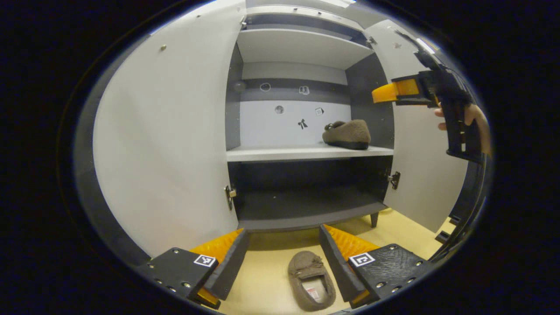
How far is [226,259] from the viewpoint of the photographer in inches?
2.97

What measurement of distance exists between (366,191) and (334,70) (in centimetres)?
67.8

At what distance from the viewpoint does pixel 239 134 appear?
0.551 meters

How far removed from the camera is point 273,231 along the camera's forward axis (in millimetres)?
322

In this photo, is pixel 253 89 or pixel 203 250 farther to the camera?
pixel 253 89

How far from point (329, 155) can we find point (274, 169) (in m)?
0.304

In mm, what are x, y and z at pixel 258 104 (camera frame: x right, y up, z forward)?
(-90, 275, 554)

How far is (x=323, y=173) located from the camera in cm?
61.1

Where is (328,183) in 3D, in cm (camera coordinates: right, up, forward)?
(22.3, -12.1, 59.9)

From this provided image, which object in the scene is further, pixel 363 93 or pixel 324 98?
pixel 324 98

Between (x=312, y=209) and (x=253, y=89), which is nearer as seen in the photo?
(x=312, y=209)

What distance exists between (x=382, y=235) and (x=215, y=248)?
0.557m

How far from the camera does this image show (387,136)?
389 mm

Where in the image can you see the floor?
[266, 280]

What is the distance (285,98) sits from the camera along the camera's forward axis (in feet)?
1.834

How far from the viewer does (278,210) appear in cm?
41.1

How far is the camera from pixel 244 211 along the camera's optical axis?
15.84 inches

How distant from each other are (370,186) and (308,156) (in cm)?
38.6
